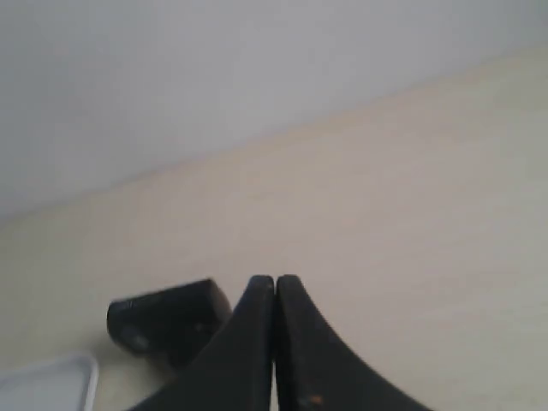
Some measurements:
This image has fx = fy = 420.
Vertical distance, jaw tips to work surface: 9 inches
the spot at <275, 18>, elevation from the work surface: 6 inches
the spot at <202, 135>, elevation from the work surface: 1 inch
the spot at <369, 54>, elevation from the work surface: 3 inches
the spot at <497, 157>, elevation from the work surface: 0 inches
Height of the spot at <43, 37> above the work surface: 9 inches
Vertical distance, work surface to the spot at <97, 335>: 0 inches
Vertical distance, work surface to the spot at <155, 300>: 3 inches
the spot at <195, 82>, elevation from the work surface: 4 inches
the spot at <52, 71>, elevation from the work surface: 7 inches
